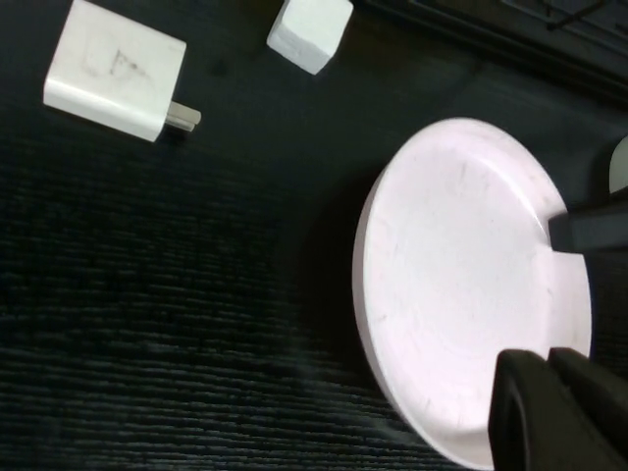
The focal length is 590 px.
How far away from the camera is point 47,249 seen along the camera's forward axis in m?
0.276

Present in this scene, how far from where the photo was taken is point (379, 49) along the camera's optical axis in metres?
0.375

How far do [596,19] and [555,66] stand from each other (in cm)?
6.1

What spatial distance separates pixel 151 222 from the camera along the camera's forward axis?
0.978 feet

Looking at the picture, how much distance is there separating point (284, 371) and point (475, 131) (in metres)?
0.181

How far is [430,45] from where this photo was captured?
0.392 metres

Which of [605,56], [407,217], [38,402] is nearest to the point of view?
[38,402]

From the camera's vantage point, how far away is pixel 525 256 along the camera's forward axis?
1.245ft

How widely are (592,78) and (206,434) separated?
0.366 meters

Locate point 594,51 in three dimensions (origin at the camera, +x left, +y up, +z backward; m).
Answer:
(-0.208, 0.141, -0.438)

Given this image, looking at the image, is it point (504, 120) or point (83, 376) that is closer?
point (83, 376)

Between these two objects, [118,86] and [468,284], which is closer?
[118,86]

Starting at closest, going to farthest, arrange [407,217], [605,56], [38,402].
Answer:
[38,402] < [407,217] < [605,56]

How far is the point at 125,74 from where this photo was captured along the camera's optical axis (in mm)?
276

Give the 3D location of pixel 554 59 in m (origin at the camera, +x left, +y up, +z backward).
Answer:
(-0.174, 0.131, -0.425)

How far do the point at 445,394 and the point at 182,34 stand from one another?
9.58 inches

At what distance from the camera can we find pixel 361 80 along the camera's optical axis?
0.366 meters

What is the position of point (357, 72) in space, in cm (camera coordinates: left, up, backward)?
(-2.9, 10.6, -36.6)

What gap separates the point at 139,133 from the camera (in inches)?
11.57

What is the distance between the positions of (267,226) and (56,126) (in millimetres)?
115

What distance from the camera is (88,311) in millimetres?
279

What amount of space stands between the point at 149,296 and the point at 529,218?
0.795ft
